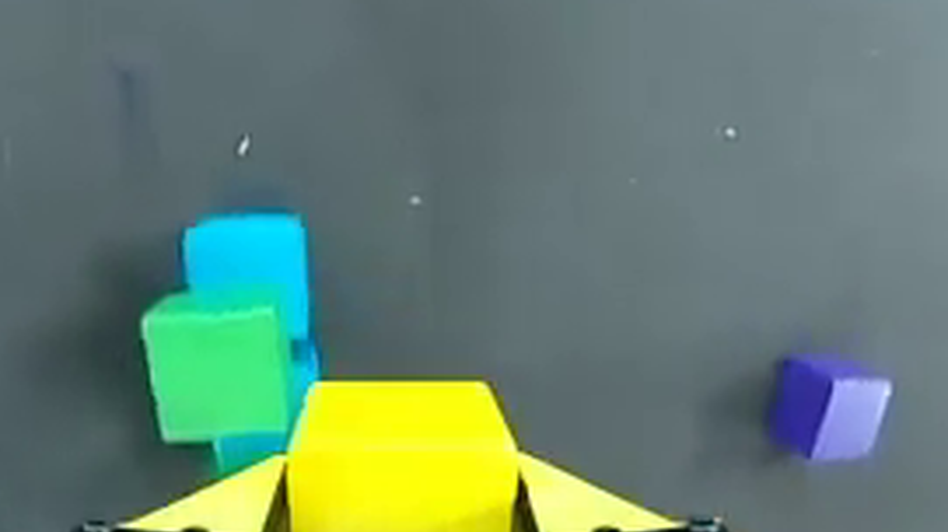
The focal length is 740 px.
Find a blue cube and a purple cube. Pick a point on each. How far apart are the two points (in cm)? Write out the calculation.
Blue cube: pixel (236, 250), depth ≈ 18.5 cm
Purple cube: pixel (827, 414), depth ≈ 20.4 cm
Offset in the image plane ≈ 19.1 cm
Depth offset = 20.4 - 18.5 = 1.9 cm
Total distance = √(offset in the image plane² + depth offset²) = √(19.1² + 1.9²) = 19.2 cm
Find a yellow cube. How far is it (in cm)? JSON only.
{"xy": [400, 467], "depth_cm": 9.6}
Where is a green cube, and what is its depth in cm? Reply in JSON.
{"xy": [211, 344], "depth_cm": 15.5}
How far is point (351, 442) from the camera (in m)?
0.097
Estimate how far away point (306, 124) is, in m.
0.213
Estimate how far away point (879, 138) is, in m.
0.231
